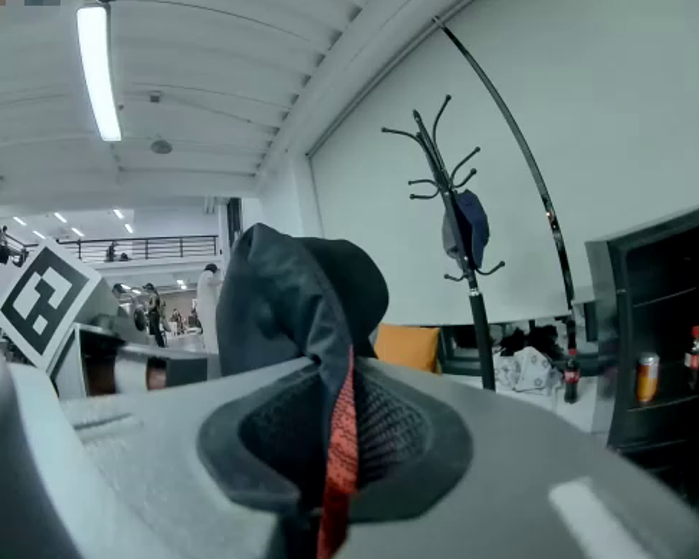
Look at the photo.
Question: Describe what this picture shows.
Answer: A dark piece of fabric and a red strap are seen up close in a large white indoor space, with a coat rack, dark shelves holding drinks, and people in the distance.

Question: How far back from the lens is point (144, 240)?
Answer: About 553cm from the camera.

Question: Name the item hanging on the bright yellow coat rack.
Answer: The coat rack is black; a dark blue cap hangs on it.

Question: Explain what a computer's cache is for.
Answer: A cache keeps frequently used data close at hand so the computer can get to it faster.

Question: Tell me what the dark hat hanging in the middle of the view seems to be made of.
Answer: It seems to be made of soft black fabric.

